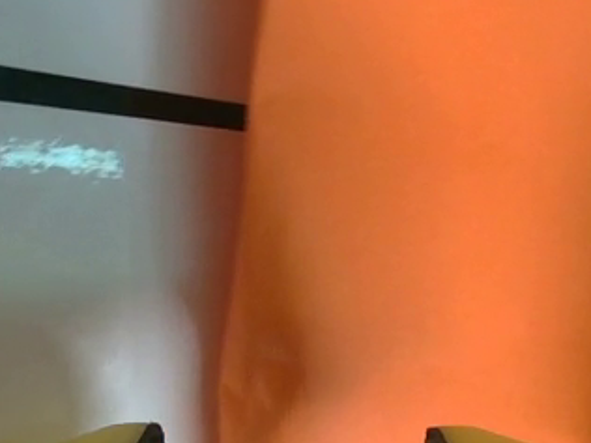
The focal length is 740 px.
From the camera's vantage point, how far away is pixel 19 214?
0.087 m

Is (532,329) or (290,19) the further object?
(532,329)

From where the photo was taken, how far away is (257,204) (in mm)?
109

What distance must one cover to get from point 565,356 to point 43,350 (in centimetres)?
10.2

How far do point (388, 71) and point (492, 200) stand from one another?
33mm

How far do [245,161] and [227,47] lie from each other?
1.7 cm

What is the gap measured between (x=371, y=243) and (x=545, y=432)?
5.9 centimetres

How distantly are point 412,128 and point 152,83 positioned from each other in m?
0.044

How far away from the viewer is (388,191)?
0.120 meters

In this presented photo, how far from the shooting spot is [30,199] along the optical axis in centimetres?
8.7

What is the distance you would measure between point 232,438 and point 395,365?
30 mm

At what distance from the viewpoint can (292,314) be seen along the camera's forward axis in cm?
11.4

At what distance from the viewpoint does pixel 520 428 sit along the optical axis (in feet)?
0.472

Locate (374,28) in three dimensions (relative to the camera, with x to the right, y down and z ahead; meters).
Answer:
(0.012, -0.030, 0.113)

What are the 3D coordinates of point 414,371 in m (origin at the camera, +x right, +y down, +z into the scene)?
(0.020, 0.026, 0.129)

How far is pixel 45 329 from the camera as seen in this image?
0.092m

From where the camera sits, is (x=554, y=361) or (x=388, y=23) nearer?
(x=388, y=23)

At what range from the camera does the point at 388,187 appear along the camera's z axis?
0.392 feet

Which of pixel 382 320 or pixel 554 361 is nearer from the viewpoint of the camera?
pixel 382 320

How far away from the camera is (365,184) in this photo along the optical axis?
0.117 meters

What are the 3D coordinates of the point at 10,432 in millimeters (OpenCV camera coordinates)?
(-35, 26, 91)
